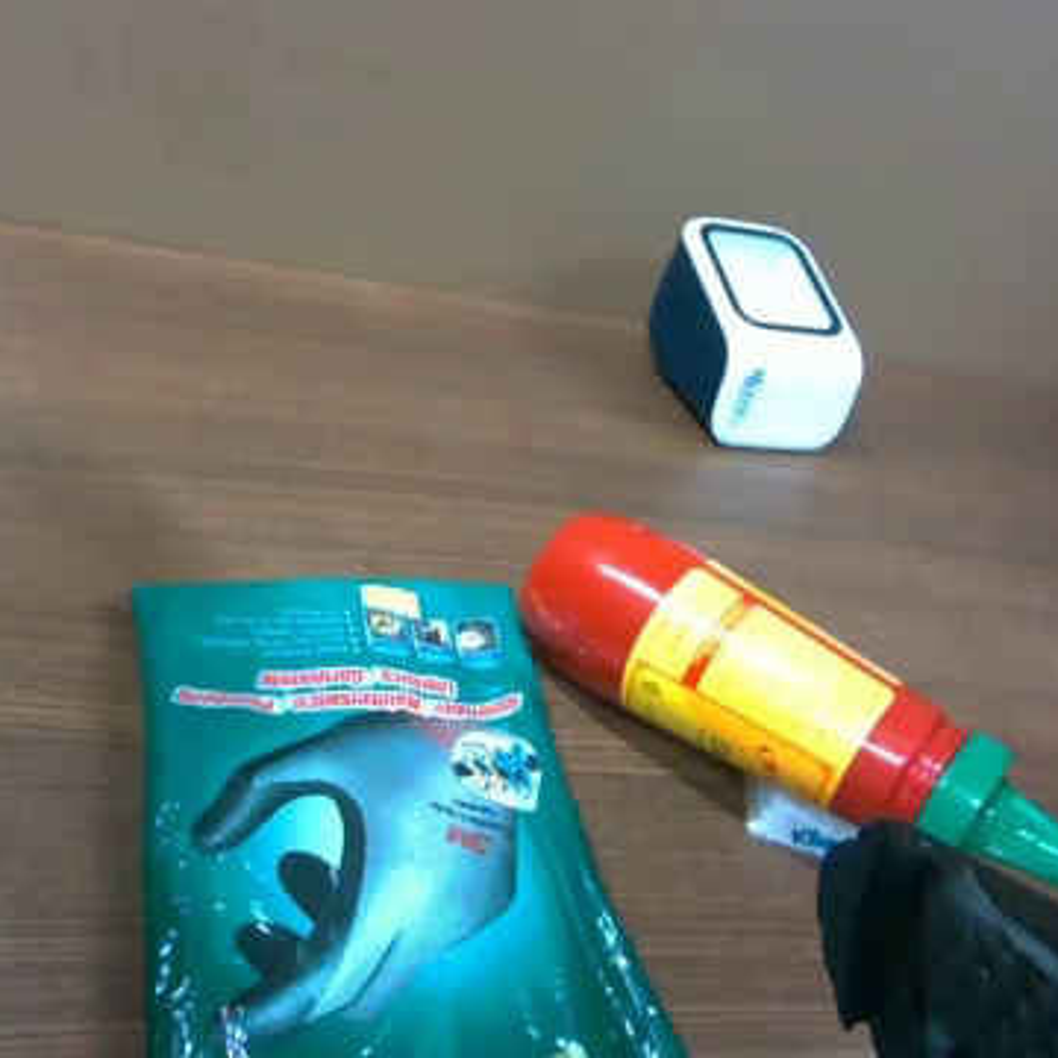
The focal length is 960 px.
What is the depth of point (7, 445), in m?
0.40
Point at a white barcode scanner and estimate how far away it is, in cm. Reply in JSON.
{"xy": [753, 339], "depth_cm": 50.6}
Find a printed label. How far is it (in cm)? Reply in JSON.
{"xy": [739, 680], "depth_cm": 29.7}
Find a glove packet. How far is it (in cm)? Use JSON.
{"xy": [380, 912], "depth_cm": 24.6}
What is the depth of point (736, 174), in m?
0.59
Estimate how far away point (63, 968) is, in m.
0.24
